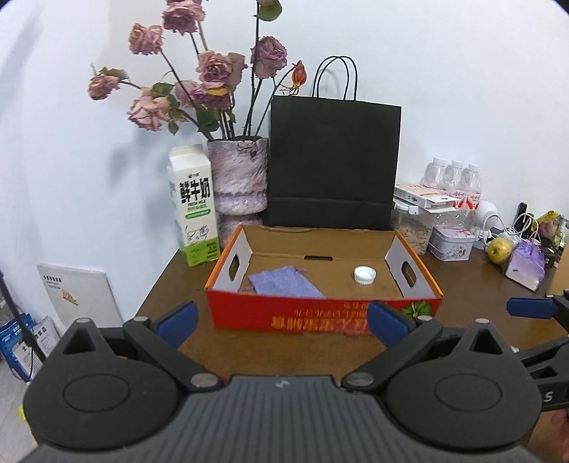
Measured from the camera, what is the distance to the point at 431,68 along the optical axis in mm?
483

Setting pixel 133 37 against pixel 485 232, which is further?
pixel 485 232

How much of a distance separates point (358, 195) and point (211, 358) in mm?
397

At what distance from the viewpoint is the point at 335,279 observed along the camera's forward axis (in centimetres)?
48.7

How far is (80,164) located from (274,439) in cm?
83.9

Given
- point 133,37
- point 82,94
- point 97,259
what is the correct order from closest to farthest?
point 133,37 → point 82,94 → point 97,259

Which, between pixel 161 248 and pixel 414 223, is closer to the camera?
pixel 414 223

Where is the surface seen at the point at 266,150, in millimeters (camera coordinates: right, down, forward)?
(-33, -171, 501)

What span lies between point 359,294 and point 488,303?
27.3 cm

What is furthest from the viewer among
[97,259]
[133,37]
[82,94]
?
[97,259]

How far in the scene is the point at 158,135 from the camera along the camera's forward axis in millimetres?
568

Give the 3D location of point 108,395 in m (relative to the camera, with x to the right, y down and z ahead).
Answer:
(-0.041, 0.037, 0.044)

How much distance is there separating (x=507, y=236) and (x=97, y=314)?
1406 mm

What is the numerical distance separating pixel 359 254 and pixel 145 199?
550mm

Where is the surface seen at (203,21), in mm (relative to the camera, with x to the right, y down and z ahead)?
(-187, -508, 449)

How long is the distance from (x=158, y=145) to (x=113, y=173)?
6.51 inches

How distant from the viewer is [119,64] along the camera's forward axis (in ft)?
1.57

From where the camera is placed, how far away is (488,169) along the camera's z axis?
58.2cm

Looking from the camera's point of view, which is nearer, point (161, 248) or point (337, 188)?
point (337, 188)

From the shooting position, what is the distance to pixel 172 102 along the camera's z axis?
0.42 meters

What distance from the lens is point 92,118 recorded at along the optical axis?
534 millimetres

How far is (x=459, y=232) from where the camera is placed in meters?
0.55

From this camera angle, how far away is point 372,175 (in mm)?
492
